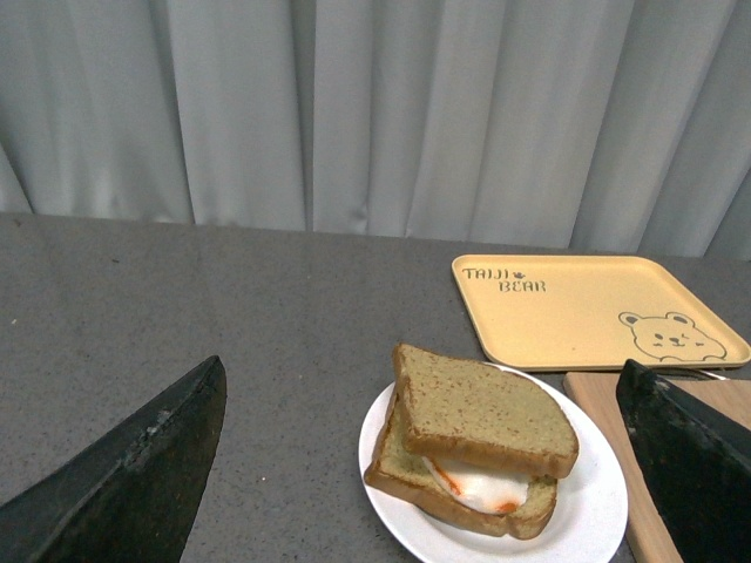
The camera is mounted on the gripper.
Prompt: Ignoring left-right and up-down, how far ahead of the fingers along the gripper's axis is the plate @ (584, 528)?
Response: 4.7 in.

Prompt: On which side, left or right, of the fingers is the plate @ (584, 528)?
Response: Right.

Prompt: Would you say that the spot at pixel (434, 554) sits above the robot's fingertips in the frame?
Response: No.

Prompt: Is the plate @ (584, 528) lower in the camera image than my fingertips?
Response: Yes.

